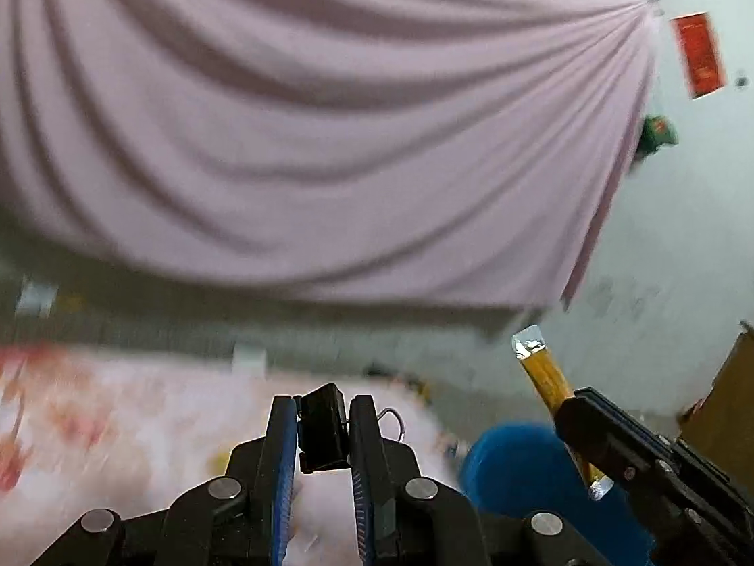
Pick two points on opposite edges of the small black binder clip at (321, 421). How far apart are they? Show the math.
Physical size ≈ 2.5 cm
Endpoints: (319, 387), (325, 470)
Apparent size = √((325 - 319)² + (470 - 387)²) = 83 px
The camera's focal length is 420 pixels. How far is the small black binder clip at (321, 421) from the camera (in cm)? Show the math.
Distance = focal length × physical size / apparent size = 420 × 2.5 / 83 = 12.7 cm
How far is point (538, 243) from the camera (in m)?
1.064
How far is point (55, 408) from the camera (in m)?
0.217
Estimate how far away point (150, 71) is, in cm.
78.0
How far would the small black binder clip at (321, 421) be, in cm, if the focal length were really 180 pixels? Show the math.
Distance = focal length × physical size / apparent size = 180 × 2.5 / 83 = 5.4 cm
